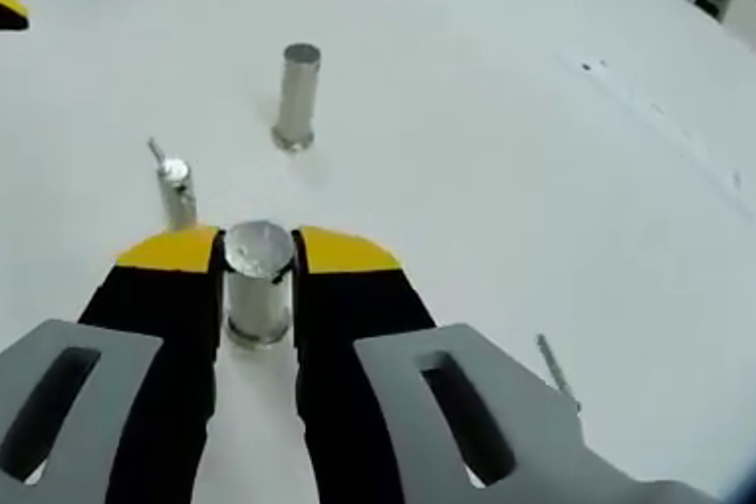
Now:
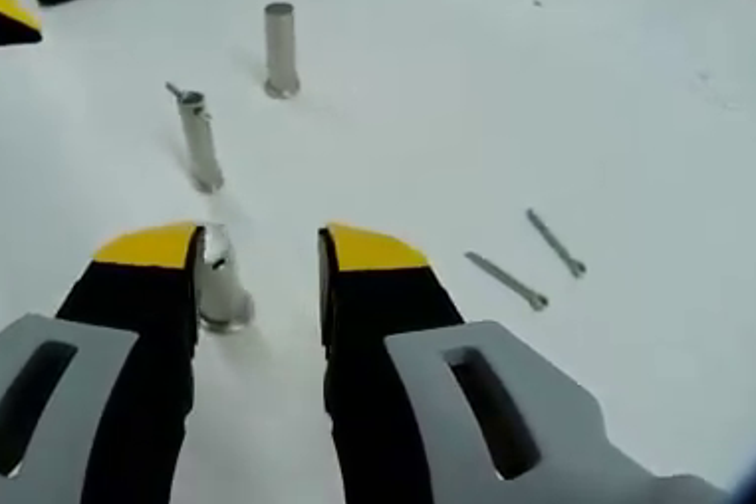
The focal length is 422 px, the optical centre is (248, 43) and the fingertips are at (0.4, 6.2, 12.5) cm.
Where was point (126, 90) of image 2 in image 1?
[123, 95]
